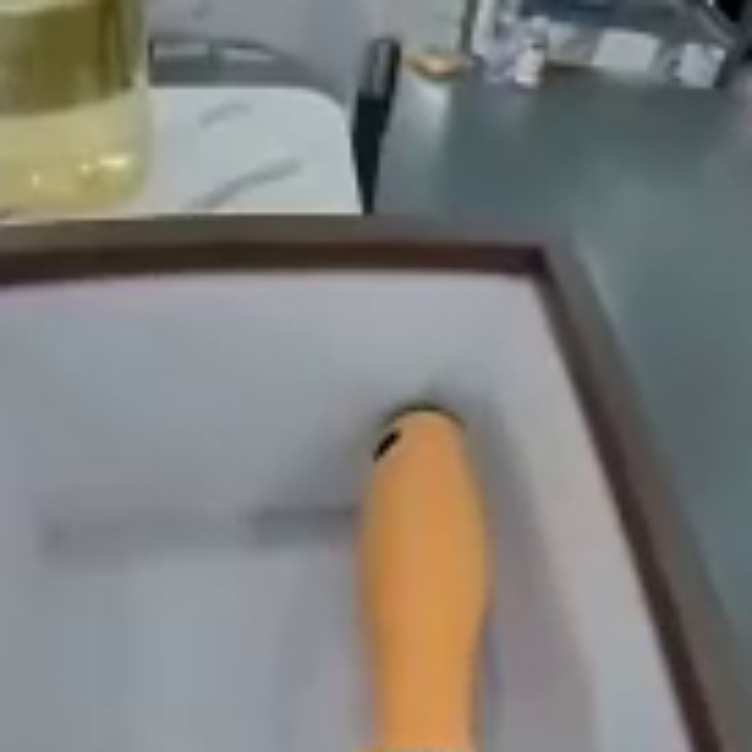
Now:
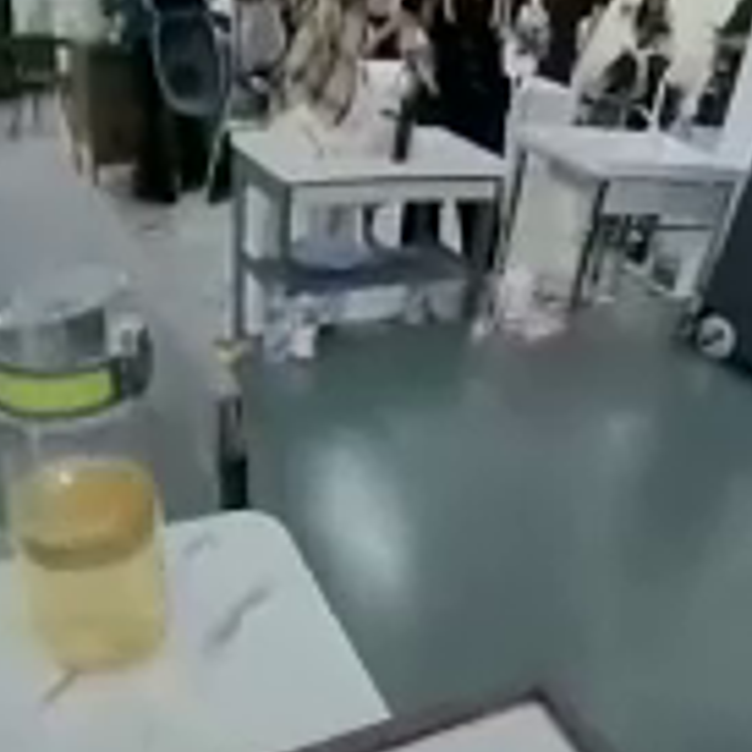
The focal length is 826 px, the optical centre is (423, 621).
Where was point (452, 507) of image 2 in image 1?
[641, 285]
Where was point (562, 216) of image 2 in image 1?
out of view
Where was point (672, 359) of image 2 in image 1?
out of view
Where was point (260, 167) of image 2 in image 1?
out of view
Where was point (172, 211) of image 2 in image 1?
out of view
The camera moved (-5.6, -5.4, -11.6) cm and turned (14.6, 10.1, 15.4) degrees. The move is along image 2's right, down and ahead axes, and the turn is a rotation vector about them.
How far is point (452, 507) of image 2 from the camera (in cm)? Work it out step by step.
Same point in image 1: (641, 285)
Lens distortion: too large to triangulate
Depth by eye ≈ 177.1 cm
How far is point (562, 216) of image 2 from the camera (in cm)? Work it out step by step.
Same point in image 1: out of view, so can't triangulate
Depth by eye ≈ 273.1 cm
